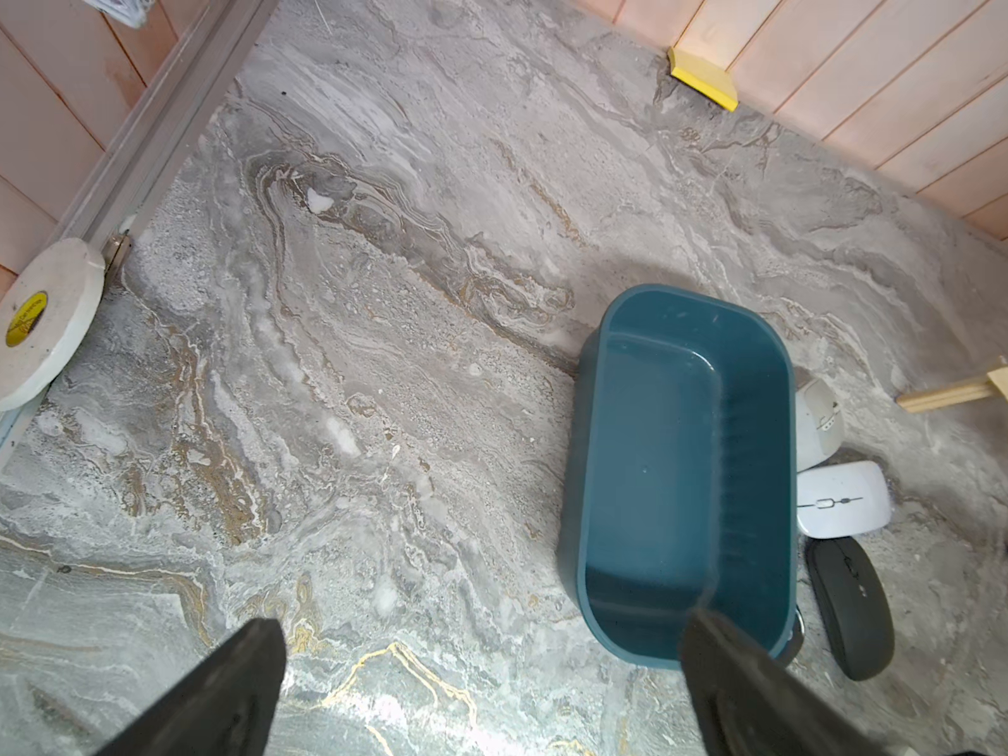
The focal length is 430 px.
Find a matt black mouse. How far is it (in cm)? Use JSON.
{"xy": [850, 594], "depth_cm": 35.4}
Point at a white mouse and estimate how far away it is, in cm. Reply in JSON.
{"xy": [842, 491], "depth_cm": 36.7}
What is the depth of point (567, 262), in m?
0.375
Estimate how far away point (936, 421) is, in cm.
43.3
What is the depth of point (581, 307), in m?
0.371
